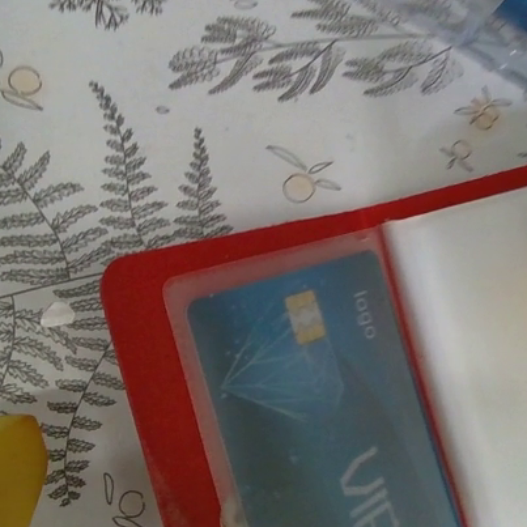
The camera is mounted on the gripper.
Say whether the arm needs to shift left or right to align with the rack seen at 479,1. right
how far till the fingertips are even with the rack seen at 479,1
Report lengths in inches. 4
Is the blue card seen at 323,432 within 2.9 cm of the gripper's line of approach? Yes.
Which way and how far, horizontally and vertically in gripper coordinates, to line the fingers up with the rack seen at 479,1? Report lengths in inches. right 2 and up 3
